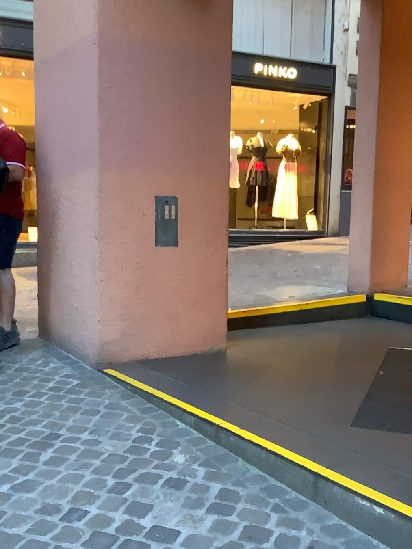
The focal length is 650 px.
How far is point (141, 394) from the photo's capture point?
10.9 ft

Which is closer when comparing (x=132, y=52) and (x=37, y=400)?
(x=37, y=400)

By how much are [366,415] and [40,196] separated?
2658 millimetres

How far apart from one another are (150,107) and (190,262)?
37.8 inches

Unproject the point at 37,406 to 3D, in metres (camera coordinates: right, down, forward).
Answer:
(-0.82, 0.64, 3.18)

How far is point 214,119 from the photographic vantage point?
406 centimetres

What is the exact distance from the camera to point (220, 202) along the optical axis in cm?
412

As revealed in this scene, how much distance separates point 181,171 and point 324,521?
2386mm

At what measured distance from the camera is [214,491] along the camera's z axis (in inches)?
92.0

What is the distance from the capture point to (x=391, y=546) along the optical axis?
1.97m

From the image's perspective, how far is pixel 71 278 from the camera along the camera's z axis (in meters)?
3.92

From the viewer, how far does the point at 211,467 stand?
253 cm

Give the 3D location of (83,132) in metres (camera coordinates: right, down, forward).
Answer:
(-0.69, -0.80, 3.69)

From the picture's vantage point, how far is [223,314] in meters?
4.35

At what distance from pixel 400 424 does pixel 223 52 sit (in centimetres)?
248

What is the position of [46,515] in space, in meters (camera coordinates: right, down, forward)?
(-0.54, 0.82, 2.20)

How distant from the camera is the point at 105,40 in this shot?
3597 millimetres

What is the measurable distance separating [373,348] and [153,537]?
260 cm

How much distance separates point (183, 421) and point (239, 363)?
0.94m
